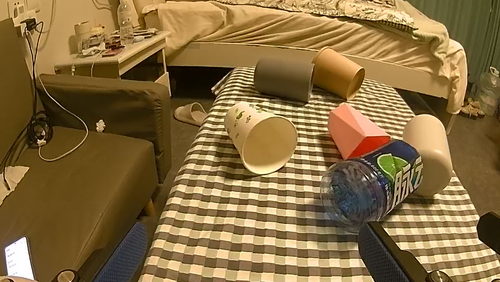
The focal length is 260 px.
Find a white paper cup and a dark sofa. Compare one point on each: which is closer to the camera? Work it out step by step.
White paper cup: at (259, 136), depth ≈ 28.8 cm
Dark sofa: at (30, 163), depth ≈ 57.6 cm
Compare the depths: 28.8 < 57.6
Closer to the camera: white paper cup
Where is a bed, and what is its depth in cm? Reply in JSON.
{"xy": [303, 20], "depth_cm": 118.8}
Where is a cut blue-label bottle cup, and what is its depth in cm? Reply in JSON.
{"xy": [372, 184], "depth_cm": 20.7}
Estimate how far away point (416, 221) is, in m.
0.244
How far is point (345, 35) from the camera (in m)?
1.190
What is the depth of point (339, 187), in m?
0.227
